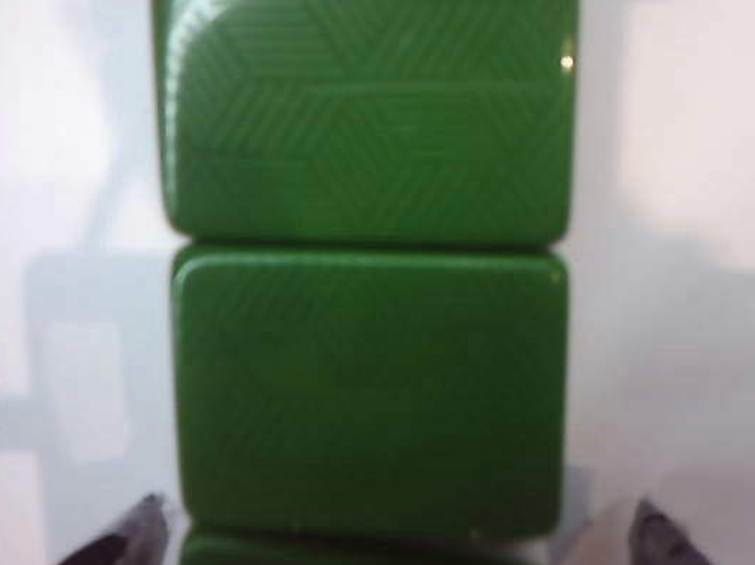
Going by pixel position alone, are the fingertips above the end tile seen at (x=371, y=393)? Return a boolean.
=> false
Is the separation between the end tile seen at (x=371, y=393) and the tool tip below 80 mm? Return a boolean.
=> true
